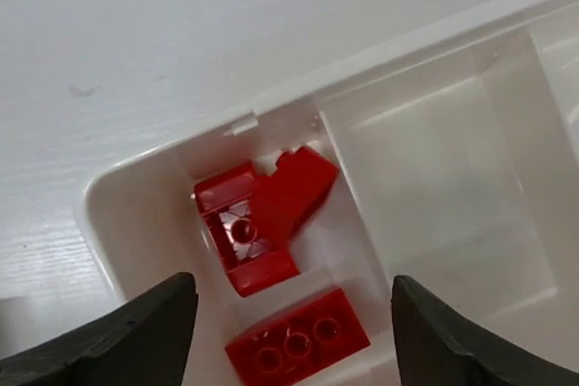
Question: Which horizontal direction in the frame leads the flat studded red brick at (300, 343) to the white tray at (451, 163)?
[1] right
[2] left
Answer: 1

Question: Tell me if the flat studded red brick at (300, 343) is up or down from the white tray at (451, 163) in this photo.
[1] down
[2] up
Answer: 1

Question: Is the flat studded red brick at (300, 343) skinnier than 56 mm?
[1] Yes
[2] No
Answer: 1

